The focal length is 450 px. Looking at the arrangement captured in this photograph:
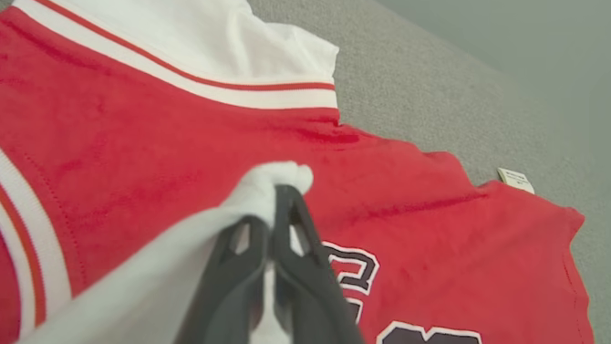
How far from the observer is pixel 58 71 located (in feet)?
0.573

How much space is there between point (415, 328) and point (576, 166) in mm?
355

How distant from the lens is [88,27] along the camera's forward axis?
0.612 feet

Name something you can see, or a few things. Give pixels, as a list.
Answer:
- white sleeve (183, 271)

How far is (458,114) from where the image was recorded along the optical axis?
0.377m

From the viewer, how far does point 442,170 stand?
11.12 inches

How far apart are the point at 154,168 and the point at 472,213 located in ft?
0.677

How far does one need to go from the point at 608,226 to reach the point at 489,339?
0.969ft

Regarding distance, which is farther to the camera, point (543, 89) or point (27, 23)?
point (543, 89)

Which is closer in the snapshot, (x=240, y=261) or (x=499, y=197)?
(x=240, y=261)

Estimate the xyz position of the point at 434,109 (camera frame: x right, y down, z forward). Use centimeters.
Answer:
(9.9, -4.8, 35.6)

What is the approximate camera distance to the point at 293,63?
0.234m

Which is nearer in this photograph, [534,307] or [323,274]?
[323,274]

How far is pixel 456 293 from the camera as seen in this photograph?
261 mm

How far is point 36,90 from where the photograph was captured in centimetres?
16.6

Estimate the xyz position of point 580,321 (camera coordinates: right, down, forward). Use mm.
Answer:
(204, 111, 348)

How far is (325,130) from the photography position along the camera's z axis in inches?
9.64

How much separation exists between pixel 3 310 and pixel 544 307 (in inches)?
12.38
